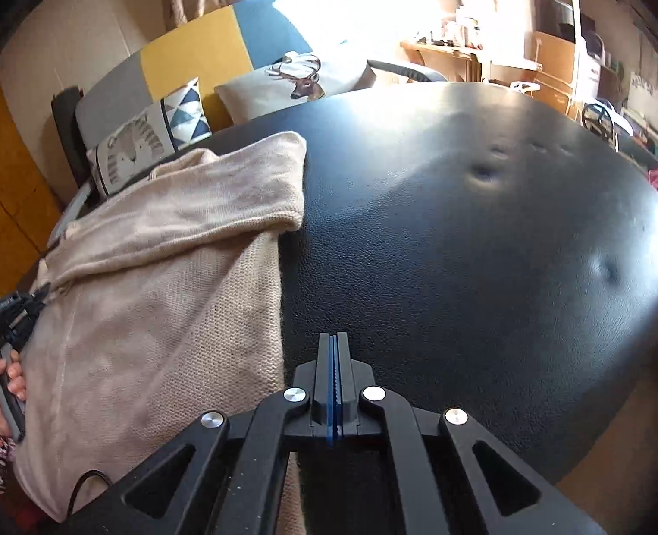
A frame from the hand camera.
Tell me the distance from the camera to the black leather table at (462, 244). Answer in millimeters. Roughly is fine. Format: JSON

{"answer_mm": 161}

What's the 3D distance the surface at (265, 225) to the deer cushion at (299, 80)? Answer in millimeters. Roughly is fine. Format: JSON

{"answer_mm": 710}

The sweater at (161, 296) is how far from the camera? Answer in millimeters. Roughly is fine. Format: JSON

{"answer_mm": 162}

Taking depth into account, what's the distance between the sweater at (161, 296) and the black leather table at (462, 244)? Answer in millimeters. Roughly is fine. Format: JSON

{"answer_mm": 212}

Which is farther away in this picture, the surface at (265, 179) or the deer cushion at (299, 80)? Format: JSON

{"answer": "deer cushion at (299, 80)"}

